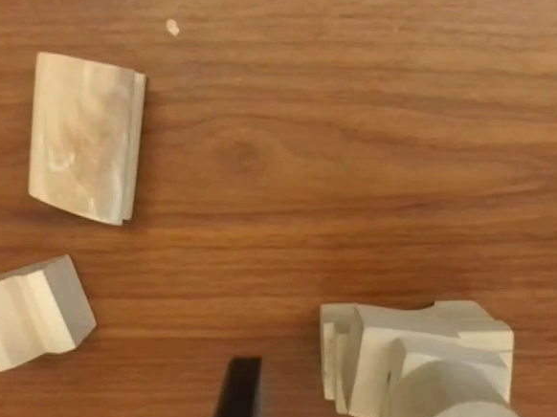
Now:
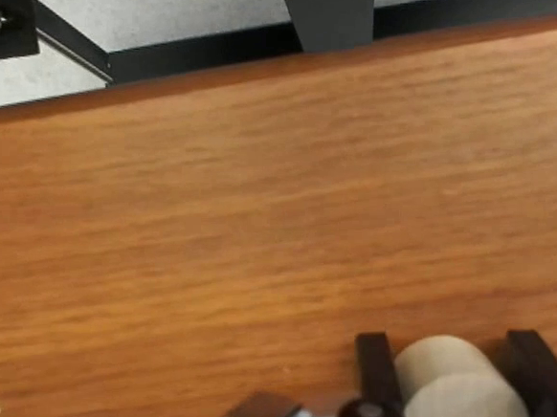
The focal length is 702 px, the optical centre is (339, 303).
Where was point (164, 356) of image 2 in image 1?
[308, 6]
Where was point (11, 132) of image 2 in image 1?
out of view
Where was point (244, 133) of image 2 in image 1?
out of view
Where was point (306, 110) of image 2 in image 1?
out of view
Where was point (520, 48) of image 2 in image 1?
out of view
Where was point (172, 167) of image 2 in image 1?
out of view
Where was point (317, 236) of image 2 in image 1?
out of view
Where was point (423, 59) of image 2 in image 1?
out of view
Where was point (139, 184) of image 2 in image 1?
out of view
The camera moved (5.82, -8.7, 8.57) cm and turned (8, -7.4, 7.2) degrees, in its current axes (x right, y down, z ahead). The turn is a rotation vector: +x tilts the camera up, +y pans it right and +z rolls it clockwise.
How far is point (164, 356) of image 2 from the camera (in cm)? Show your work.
In image 1: (308, 6)
Lens distortion: small
Without the rotation = (308, 6) rotated by (-8, 7.4, -7.2) degrees = (369, 116)
Disparity in y = 116 - 356 = -240 px
Pixels from centre = 116 - 303 = -187 px
Depth = (focal length × move down - pixels from centre × move ahead) / disparity = (702 × (-8.7) - (-187) × 8.57) / (-240) = (-6107.4 - (-1602.59)) / (-240) = -4504.81 / (-240) = 18.8 cm
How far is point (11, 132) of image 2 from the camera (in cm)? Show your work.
In image 1: out of view, so can't triangulate
Depth by eye ≈ 18.4 cm
